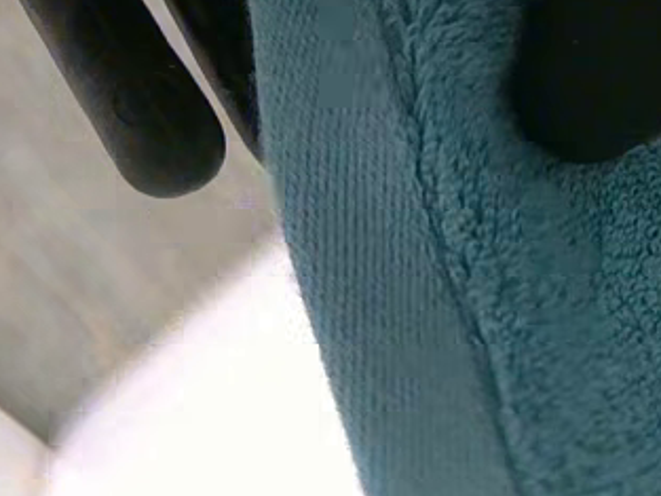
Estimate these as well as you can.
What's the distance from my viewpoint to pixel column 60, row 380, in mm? approx. 680 millimeters
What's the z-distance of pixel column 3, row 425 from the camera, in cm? approx. 64.9 centimeters
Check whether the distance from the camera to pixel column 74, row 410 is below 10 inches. no
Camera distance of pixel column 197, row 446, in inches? approx. 20.4 inches
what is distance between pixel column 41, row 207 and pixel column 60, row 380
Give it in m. approx. 0.143 meters
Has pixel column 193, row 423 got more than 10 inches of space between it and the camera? yes
